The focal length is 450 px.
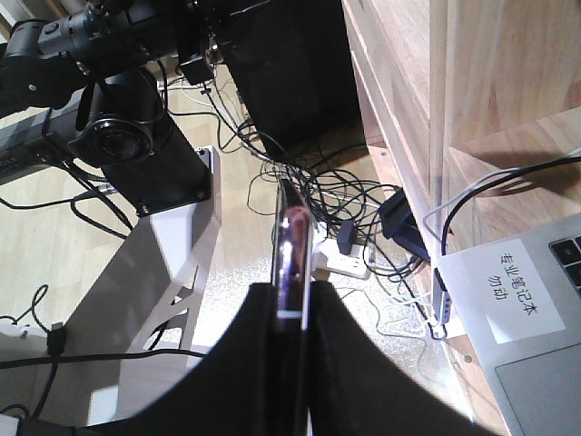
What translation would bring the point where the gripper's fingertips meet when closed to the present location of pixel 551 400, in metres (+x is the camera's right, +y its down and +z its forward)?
(0.183, 0.107, 0.195)

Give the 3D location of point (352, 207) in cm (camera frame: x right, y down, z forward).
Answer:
(19.3, 1.2, 136.3)

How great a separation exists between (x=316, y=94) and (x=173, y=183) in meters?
0.974

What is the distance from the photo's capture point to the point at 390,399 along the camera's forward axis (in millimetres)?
68

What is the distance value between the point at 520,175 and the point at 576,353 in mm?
166

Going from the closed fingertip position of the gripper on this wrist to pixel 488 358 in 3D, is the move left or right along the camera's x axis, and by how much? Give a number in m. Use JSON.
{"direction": "right", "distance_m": 0.150}

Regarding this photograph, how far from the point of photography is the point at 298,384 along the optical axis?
0.287 feet

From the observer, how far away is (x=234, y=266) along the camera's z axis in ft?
4.464

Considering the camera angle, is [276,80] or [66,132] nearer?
[66,132]

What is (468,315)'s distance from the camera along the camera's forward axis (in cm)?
36.1

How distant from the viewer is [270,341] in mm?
86

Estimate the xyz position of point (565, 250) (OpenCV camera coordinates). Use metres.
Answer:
(0.224, 0.038, 0.368)

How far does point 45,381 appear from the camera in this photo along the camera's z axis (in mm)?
481

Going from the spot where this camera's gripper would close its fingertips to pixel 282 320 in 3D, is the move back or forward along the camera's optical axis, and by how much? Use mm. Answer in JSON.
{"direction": "back", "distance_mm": 28}

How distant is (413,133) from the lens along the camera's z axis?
596mm

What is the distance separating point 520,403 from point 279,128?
121.3cm

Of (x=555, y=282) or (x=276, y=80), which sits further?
(x=276, y=80)

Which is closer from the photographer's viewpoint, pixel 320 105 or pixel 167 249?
pixel 167 249

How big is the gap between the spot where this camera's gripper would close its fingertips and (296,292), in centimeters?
2.7

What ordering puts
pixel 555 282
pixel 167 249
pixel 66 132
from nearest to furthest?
pixel 555 282 < pixel 66 132 < pixel 167 249

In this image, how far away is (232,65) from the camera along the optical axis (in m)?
1.247

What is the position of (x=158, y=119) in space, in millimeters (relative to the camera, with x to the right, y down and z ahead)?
(-132, -85, 456)

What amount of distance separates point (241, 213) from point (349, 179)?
0.367 metres

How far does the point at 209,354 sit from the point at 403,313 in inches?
45.14

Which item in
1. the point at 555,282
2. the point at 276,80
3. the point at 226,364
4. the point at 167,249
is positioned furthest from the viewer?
the point at 276,80

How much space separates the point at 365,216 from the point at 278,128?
40.4 cm

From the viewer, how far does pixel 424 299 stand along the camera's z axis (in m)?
1.047
